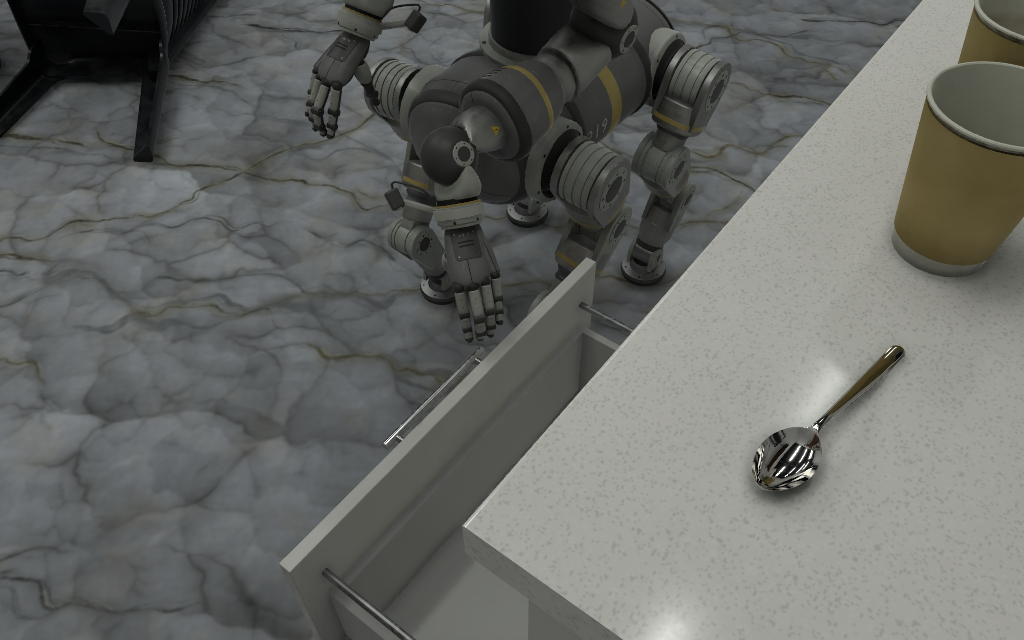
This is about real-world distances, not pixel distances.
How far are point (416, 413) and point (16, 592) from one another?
789mm

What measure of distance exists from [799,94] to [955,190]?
195.3 centimetres

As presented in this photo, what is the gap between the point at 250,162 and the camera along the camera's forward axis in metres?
2.085

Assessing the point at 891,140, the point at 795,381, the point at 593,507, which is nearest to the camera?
the point at 593,507

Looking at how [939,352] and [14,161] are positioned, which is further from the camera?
[14,161]

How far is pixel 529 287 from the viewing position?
1.782m

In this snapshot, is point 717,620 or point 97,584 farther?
point 97,584

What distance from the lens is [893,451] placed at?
433mm

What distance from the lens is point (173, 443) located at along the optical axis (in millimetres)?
1524

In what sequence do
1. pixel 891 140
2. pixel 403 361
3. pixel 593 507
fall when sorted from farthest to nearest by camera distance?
pixel 403 361
pixel 891 140
pixel 593 507

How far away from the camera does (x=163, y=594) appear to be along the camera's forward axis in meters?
1.331

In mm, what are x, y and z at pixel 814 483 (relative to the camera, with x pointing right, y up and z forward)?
(154, -83, 421)

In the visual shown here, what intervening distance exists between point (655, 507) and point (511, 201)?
0.947 metres

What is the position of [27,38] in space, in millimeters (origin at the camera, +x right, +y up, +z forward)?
(-1327, 771, 2264)

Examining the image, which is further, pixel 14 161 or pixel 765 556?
pixel 14 161

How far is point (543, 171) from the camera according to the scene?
1.256m

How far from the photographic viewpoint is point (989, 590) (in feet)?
1.255

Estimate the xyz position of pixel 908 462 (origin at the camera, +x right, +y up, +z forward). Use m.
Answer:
(0.206, -0.074, 0.429)

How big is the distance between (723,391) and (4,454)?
149.7 cm

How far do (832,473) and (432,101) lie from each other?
3.270ft

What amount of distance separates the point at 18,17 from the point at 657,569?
2483 mm

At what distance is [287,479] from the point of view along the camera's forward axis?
4.825 ft

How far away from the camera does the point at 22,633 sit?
4.235 feet
